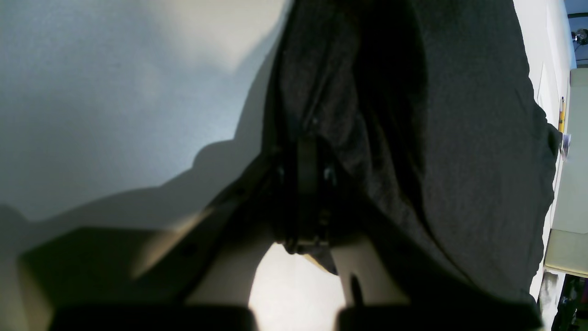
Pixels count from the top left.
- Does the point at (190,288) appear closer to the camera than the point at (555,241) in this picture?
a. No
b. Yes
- b.
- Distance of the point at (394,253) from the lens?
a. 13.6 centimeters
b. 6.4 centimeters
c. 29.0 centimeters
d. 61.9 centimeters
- b.
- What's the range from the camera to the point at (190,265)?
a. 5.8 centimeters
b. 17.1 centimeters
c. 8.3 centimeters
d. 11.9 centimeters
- a.
